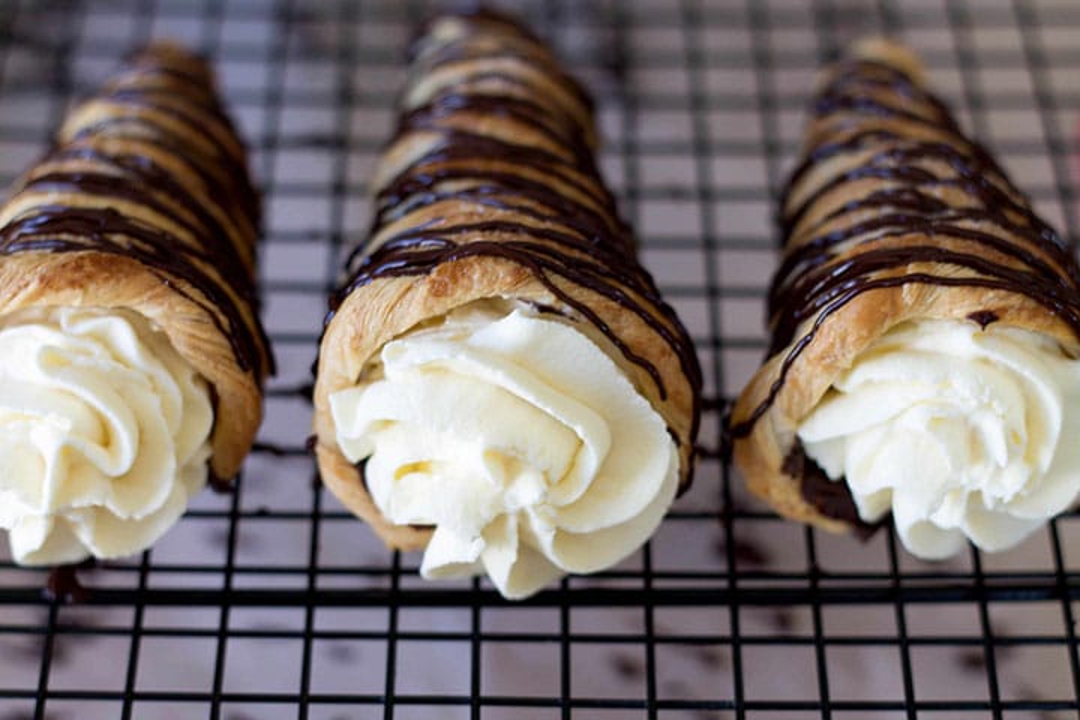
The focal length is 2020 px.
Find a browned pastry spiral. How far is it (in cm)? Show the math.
Location: (495, 237)
Edges: (437, 530), (486, 12)
Span in the image = √((486 - 437)² + (530 - 12)²) = 520 px
Actual span ≈ 7.5 cm
Depth = focal length · actual span / span in the image = 2020 · 7.5 / 520 = 29.1 cm
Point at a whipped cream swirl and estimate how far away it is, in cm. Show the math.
Location: (510, 449)
Edges: (339, 392), (666, 509)
Span in the image = √((666 - 339)² + (509 - 392)²) = 347 px
Actual span ≈ 4.7 cm
Depth = focal length · actual span / span in the image = 2020 · 4.7 / 347 = 27.4 cm
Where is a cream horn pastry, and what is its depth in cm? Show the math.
Location: (500, 332)
Edges: (473, 17), (522, 593)
Span in the image = √((522 - 473)² + (593 - 17)²) = 578 px
Actual span ≈ 8.1 cm
Depth = focal length · actual span / span in the image = 2020 · 8.1 / 578 = 28.3 cm
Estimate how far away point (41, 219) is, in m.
0.289
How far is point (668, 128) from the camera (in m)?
0.393
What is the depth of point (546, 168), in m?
0.304
